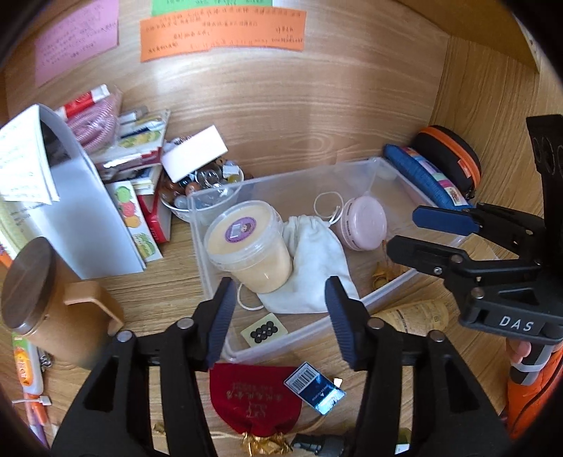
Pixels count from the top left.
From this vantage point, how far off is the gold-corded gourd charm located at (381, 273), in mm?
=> Around 213mm
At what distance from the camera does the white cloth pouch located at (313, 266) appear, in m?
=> Around 0.181m
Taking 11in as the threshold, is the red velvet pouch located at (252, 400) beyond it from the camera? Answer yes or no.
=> No
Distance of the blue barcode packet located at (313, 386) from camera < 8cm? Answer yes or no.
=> No
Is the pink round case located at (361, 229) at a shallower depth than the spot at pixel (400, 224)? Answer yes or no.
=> Yes
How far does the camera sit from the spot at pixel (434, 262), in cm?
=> Around 9.8cm
